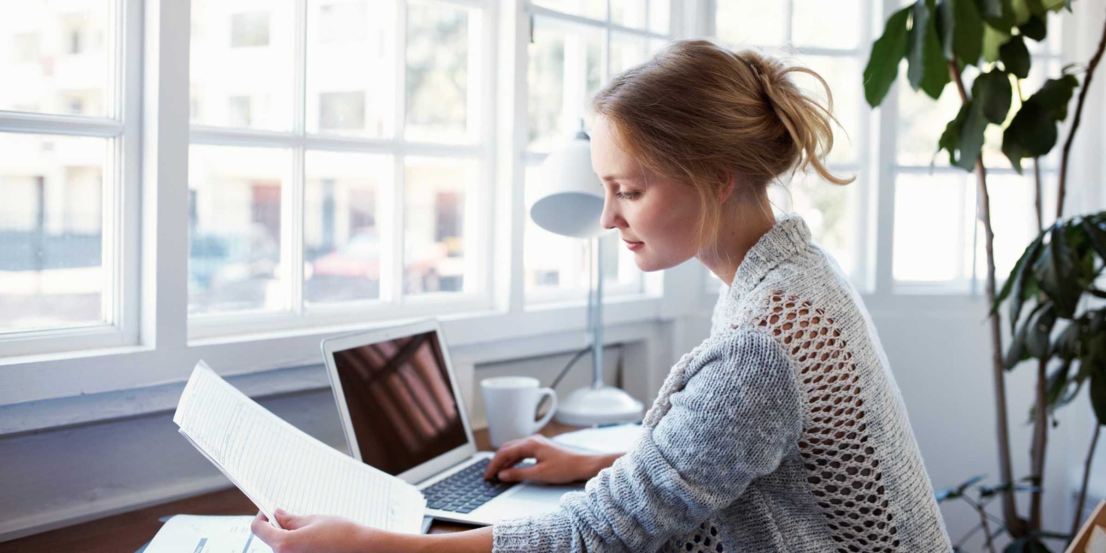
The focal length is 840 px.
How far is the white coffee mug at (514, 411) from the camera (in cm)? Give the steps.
Opposite edges: (482, 404), (557, 404)
Actual size ≈ 14.8 cm
Size in the image = 557 − 482 = 75 px
Depth = focal length × actual size ÷ size in the image = 840 × 14.8 ÷ 75 = 165.8 cm
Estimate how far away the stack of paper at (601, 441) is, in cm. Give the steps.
Opposite edges: (550, 441), (642, 430)
Actual size ≈ 18.4 cm
Size in the image = √((642 − 550)² + (441 − 430)²) = 93 px
Depth = focal length × actual size ÷ size in the image = 840 × 18.4 ÷ 93 = 166.2 cm
